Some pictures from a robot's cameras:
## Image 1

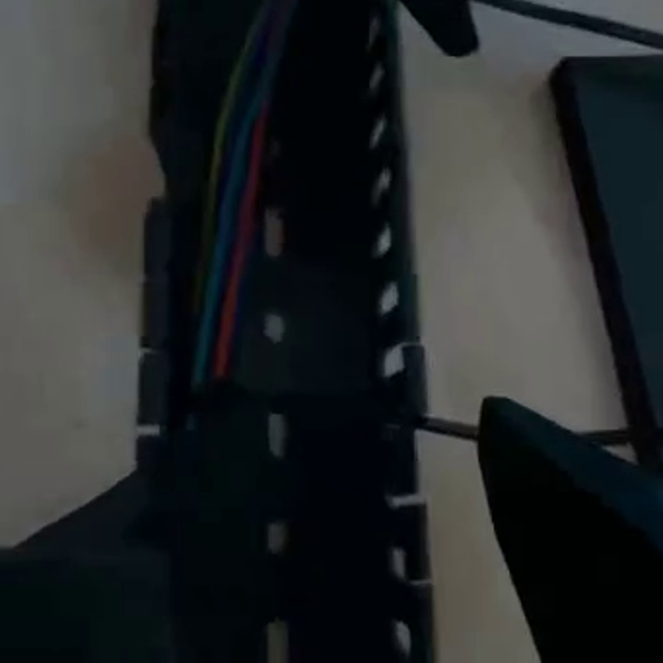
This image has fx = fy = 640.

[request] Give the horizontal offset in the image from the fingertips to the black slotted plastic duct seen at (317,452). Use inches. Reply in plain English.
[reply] 0.4 inches to the left or so.
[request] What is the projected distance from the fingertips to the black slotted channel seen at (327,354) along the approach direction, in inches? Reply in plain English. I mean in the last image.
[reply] Something like 1.8 inches.
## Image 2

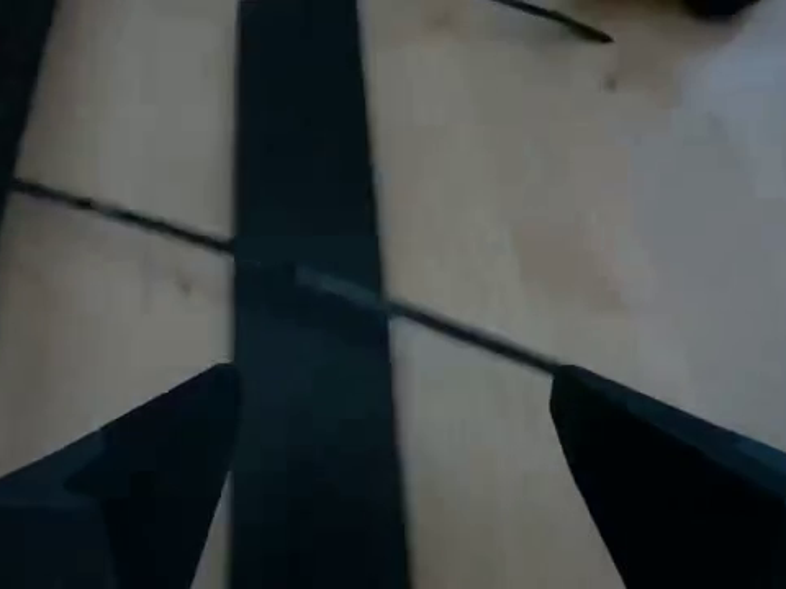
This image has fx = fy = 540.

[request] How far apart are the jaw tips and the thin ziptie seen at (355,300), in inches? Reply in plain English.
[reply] Distance is 2.8 inches.
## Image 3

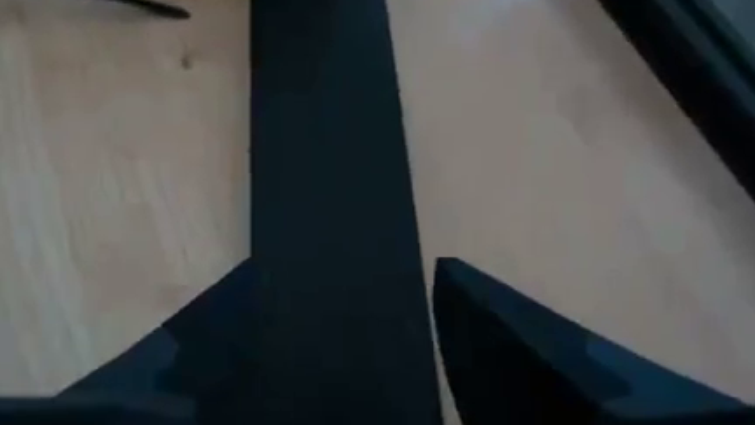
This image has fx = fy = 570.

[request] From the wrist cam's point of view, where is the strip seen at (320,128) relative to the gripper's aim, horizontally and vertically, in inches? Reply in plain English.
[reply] 0.2 inches to the left and 0.2 inches up, roughly.
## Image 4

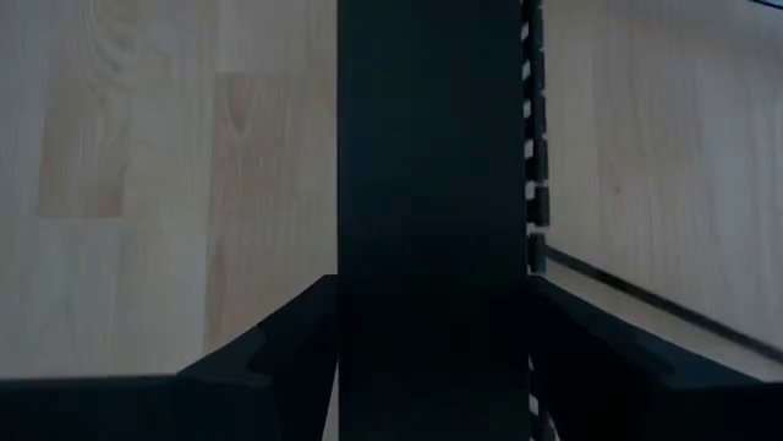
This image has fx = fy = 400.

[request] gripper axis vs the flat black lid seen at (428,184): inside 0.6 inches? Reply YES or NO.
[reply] NO
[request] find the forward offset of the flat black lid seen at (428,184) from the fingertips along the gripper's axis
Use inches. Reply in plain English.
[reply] The flat black lid seen at (428,184): 0.3 inches.
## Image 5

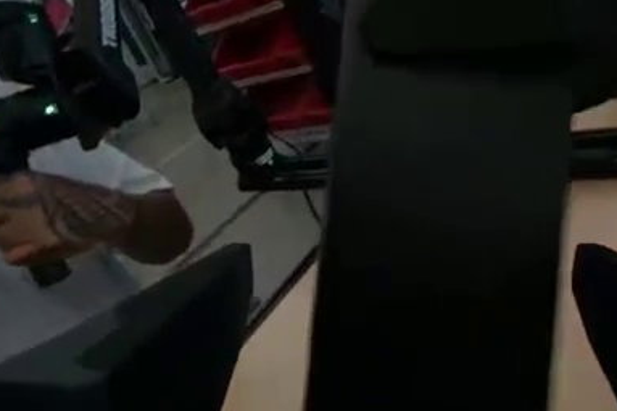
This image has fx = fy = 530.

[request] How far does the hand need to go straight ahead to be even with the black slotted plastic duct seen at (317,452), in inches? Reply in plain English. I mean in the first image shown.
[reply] About 1.3 inches.
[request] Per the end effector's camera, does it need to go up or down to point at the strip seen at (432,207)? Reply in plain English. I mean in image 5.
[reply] Shift up, then it points at the strip seen at (432,207).
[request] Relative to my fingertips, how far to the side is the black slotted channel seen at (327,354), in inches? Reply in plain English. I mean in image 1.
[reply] I'd say 0.3 inches to the left.
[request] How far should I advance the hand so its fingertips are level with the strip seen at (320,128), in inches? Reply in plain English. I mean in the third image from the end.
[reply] Close to 3.6 inches.
